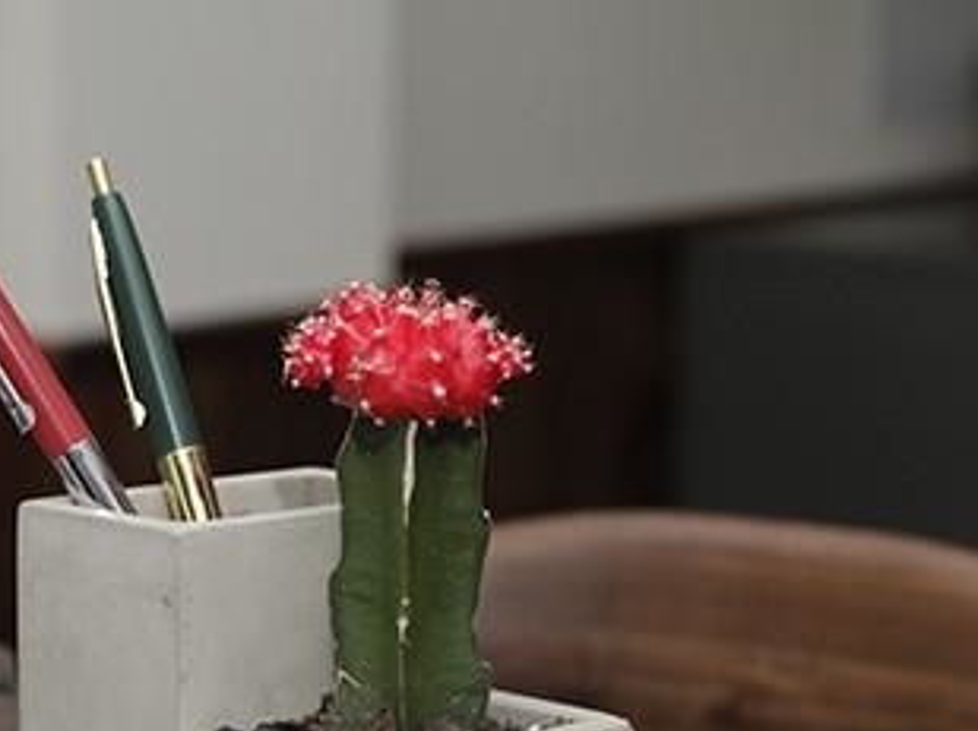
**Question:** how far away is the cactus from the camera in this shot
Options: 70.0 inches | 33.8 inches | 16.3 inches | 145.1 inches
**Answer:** 33.8 inches

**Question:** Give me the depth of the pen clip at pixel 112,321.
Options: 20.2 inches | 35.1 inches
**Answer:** 35.1 inches

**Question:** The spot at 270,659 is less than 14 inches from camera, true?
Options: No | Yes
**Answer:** No

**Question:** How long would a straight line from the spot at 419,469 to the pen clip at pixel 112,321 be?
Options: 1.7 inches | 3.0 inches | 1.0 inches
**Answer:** 3.0 inches

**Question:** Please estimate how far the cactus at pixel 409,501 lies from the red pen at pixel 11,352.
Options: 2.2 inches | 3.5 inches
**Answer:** 3.5 inches

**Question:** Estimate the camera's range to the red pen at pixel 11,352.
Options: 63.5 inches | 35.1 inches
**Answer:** 35.1 inches

